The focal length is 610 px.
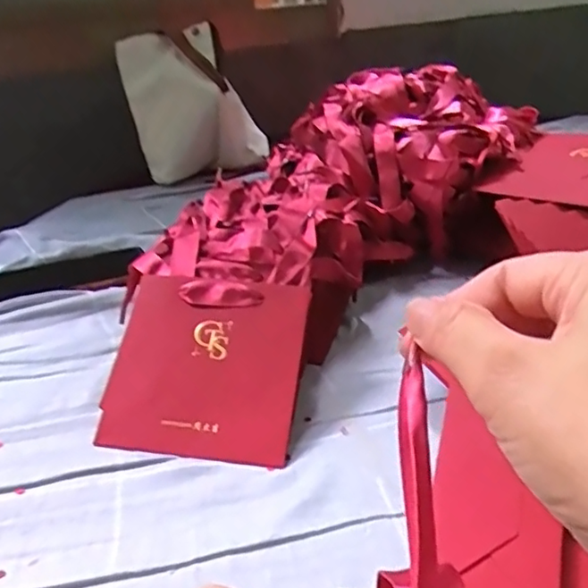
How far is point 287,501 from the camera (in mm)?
380

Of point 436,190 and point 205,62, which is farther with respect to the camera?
point 205,62

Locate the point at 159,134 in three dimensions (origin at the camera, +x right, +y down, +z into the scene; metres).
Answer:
(-0.197, -0.234, 0.886)

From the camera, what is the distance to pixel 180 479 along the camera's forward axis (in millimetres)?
402

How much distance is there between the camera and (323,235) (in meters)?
0.541

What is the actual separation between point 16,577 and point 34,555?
0.014m

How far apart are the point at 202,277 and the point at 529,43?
4.032ft

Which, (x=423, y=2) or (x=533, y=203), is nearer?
(x=533, y=203)

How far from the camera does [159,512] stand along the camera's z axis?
378 millimetres

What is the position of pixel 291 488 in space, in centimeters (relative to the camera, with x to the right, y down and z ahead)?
(-0.1, 12.5, 39.0)

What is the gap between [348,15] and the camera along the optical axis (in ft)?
3.797

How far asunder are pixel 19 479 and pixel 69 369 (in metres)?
0.126

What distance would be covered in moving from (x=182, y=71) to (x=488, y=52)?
79.6 cm

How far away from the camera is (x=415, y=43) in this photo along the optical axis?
1219 millimetres

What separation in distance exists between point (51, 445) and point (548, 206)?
0.469 m

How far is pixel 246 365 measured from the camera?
0.448 metres

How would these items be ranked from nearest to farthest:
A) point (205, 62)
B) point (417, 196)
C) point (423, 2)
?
point (417, 196), point (205, 62), point (423, 2)

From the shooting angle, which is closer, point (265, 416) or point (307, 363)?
point (265, 416)

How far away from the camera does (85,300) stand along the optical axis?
584mm

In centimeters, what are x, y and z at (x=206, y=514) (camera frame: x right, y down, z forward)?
(-5.4, 13.8, 37.8)

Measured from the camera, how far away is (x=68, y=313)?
0.580 metres

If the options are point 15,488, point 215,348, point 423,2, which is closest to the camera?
point 15,488

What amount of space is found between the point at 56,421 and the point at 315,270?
236mm
